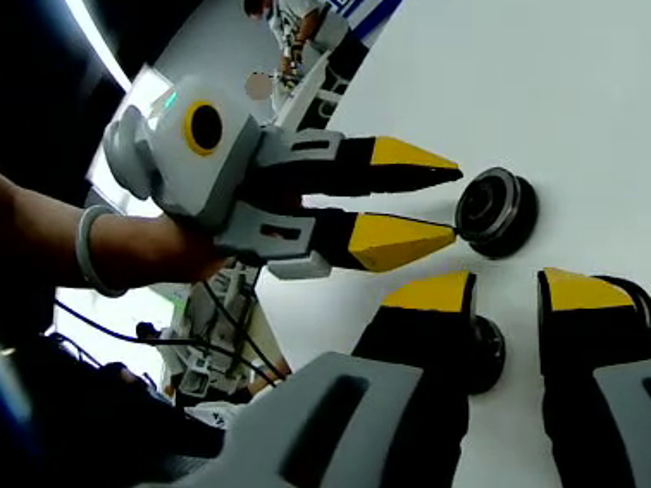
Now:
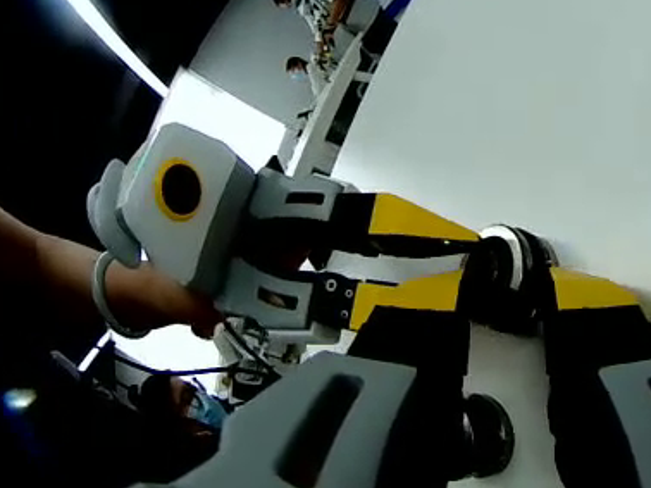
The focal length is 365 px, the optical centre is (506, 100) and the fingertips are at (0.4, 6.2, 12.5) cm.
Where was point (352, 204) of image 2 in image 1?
[353, 147]
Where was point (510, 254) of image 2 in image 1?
[507, 190]
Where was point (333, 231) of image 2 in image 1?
[336, 171]
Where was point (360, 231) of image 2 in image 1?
[362, 166]
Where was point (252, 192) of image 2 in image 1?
[259, 143]
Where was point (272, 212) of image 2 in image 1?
[279, 159]
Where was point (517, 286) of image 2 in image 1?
[506, 223]
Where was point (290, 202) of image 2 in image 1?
[296, 149]
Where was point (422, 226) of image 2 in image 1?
[416, 158]
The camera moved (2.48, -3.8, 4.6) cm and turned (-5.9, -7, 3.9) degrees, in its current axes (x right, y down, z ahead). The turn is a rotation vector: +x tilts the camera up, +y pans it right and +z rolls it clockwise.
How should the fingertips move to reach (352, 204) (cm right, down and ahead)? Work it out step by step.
In image 1: (353, 147)
Lens distortion: too large to triangulate
Estimated depth ~ 14.6 cm
Right of the camera ~ -6.8 cm
Down from the camera ~ 4.6 cm
From the fingertips = (right, down, depth) - fingertips = (-6.8, 4.6, 14.6) - (0.4, 6.2, 12.5) = (-7.2, -1.6, 2.1) cm
Would the fingertips close on that exact spot? no
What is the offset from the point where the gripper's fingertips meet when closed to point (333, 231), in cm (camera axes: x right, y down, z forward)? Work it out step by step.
In image 1: (336, 171)
Lens distortion: too large to triangulate
Estimated depth ~ 14.3 cm
Right of the camera ~ -7.8 cm
Down from the camera ~ 5.9 cm
From the fingertips = (right, down, depth) - fingertips = (-7.8, 5.9, 14.3) - (0.4, 6.2, 12.5) = (-8.2, -0.3, 1.8) cm
Would the fingertips close on that exact spot? no
